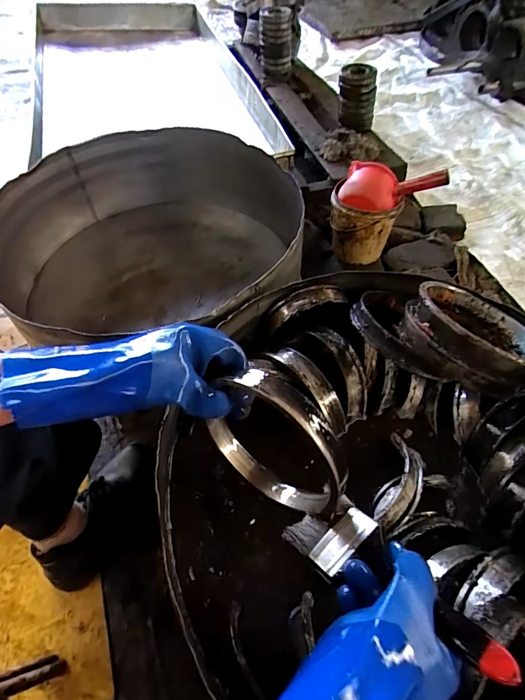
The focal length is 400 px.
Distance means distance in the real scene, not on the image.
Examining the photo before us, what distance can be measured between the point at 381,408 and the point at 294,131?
1.198 meters

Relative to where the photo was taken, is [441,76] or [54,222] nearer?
[54,222]

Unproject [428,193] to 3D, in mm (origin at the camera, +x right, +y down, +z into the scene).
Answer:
(523, -492, 1259)

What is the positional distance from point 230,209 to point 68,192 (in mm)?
378

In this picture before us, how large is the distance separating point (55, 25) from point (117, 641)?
93.61 inches

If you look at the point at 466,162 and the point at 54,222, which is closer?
the point at 54,222

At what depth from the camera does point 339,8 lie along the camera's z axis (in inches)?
87.07

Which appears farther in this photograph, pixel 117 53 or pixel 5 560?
pixel 117 53

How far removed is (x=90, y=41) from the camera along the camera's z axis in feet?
6.053

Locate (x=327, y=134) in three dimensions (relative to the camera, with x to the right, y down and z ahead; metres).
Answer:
(0.208, -0.689, 1.276)

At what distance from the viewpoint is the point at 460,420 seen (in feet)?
1.771

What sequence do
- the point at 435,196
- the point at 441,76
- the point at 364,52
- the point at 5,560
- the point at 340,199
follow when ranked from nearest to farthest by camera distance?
the point at 5,560, the point at 340,199, the point at 435,196, the point at 441,76, the point at 364,52

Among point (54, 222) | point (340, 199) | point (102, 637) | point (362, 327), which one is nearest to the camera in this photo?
point (362, 327)

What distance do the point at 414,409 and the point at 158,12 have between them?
7.277ft

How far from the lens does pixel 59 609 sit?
0.687m

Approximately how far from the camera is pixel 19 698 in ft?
2.014

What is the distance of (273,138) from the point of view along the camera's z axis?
1.190 meters

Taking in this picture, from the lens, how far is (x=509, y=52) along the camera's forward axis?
1544 millimetres

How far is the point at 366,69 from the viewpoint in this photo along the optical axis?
1.218 m

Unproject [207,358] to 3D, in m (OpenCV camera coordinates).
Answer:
(-0.056, 0.009, 0.402)

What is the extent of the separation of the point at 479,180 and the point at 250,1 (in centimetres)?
116.3

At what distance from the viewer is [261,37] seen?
1.564m

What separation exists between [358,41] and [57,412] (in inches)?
94.97
